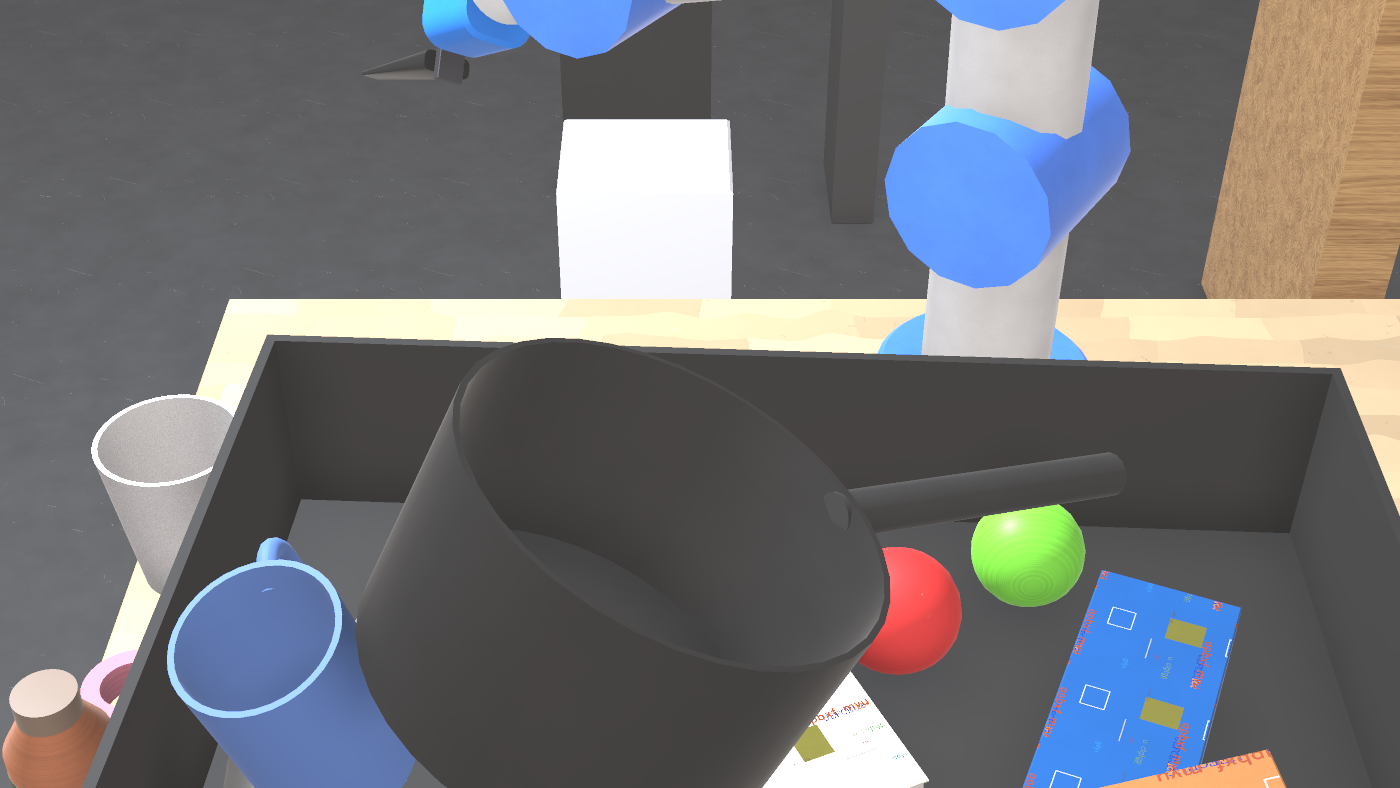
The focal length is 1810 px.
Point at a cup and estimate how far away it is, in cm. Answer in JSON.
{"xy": [159, 456], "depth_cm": 103.2}
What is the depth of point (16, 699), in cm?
82.1
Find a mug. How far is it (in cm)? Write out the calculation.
Location: (268, 658)
Opposite edges: (223, 749), (356, 645)
Size in pixels = √((356 − 223)² + (749 − 645)²) = 169 px
Actual size ≈ 7.0 cm
Distance = focal length × actual size / size in pixels = 1810 × 7.0 / 169 = 75.0 cm
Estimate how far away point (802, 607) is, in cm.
82.2
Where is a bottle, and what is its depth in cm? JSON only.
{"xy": [51, 732], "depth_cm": 81.9}
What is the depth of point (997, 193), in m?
1.007
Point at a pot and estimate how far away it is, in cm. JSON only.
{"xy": [653, 550], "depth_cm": 87.3}
